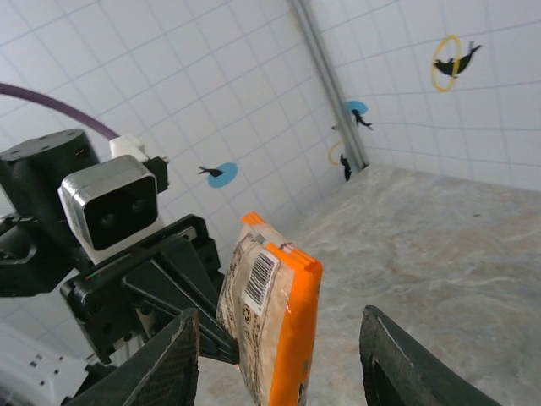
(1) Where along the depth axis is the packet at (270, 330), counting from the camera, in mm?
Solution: 124 mm.
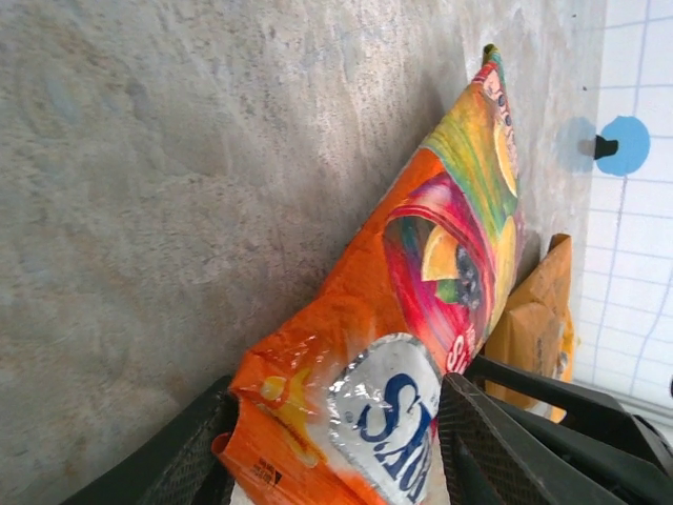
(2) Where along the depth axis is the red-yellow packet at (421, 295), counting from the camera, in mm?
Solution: 109 mm.
